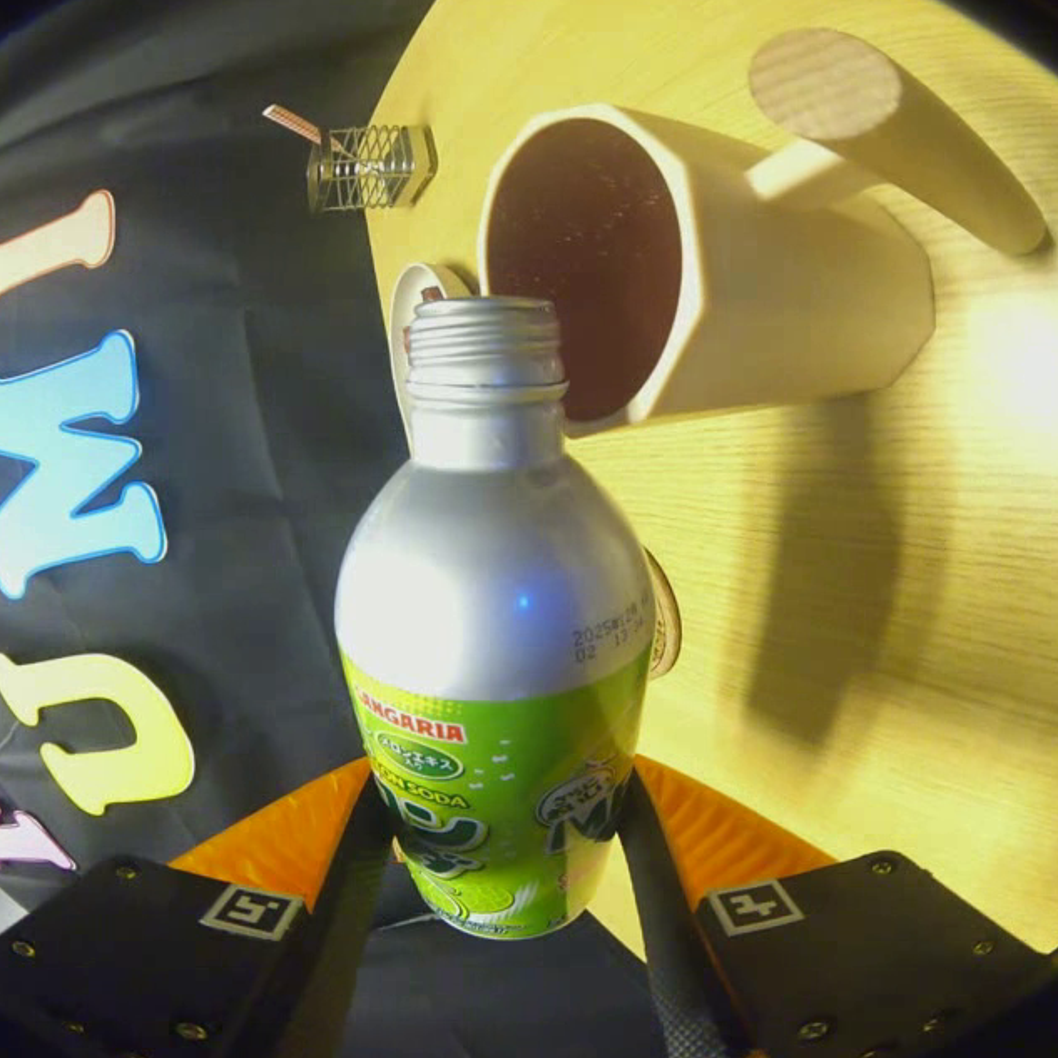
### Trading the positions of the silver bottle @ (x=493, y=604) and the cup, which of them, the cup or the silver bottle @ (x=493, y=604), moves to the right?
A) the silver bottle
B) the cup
A) the silver bottle

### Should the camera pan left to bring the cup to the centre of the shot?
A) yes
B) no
B) no

